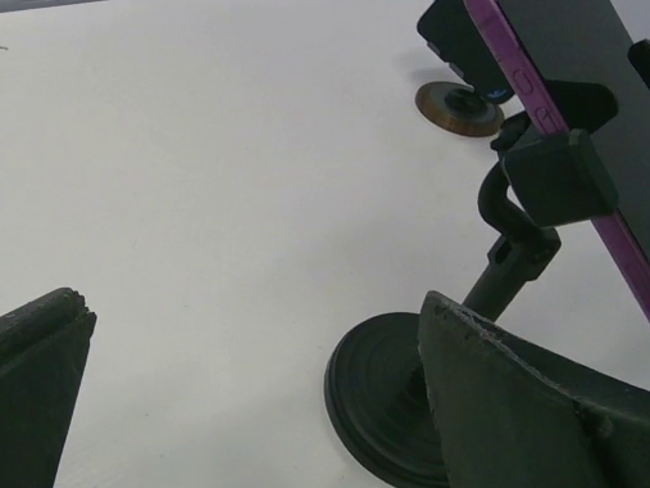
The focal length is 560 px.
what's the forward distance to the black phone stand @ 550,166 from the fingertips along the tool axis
1.2 in
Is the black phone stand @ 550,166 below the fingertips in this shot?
no
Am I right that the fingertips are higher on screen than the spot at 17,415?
yes
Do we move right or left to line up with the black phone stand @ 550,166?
right
